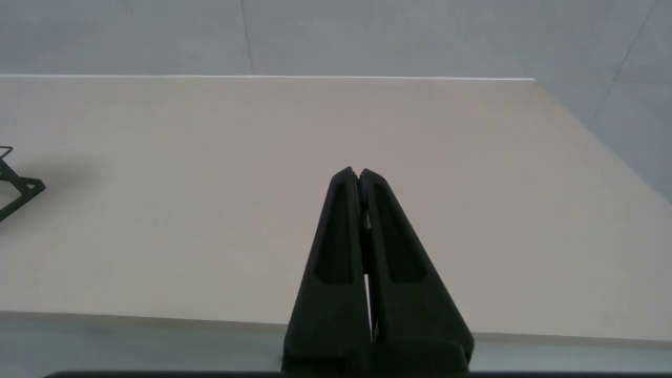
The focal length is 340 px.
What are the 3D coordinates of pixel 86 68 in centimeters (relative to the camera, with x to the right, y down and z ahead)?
(-56.1, -27.5, 77.5)

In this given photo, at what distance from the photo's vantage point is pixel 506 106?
62.0 centimetres

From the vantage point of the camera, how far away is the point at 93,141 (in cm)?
55.4

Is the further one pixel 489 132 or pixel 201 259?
pixel 489 132

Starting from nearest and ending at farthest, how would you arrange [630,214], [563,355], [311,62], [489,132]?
[563,355]
[630,214]
[489,132]
[311,62]

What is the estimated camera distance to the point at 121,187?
18.46 inches

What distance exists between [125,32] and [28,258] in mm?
546

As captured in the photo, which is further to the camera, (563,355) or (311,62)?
(311,62)

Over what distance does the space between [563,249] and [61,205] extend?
2.033 feet

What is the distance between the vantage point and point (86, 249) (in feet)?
1.29

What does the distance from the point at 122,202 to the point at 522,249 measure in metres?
0.50

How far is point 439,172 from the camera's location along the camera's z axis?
1.585 feet

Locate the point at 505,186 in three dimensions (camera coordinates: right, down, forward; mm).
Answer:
(233, -4, 463)

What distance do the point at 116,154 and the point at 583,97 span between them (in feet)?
3.04

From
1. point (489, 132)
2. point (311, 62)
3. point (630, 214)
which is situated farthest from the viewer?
point (311, 62)

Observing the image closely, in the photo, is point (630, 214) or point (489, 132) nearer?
point (630, 214)

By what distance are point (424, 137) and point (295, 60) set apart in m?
0.36

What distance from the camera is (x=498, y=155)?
1.680 feet

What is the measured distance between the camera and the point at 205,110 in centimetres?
61.3

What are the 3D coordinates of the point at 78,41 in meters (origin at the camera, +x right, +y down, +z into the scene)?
(-0.560, -0.325, 0.748)

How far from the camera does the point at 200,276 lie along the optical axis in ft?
1.20

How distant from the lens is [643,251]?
0.38 metres

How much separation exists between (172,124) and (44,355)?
14.22 inches
